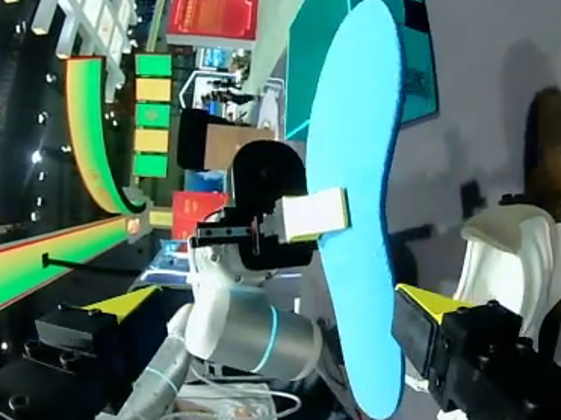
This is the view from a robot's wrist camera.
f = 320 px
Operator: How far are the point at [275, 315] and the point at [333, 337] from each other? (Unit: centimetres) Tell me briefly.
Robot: roughly 42.6 centimeters
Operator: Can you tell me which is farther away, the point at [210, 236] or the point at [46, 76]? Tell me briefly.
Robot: Farther: the point at [46, 76]
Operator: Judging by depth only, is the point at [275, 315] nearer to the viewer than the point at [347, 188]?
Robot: no
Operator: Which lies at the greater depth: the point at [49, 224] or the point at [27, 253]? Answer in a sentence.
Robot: The more distant is the point at [49, 224].
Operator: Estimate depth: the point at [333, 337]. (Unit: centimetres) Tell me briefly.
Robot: 75.3 centimeters from the camera.
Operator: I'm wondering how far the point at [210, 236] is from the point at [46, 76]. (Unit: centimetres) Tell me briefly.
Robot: Roughly 764.8 centimeters.
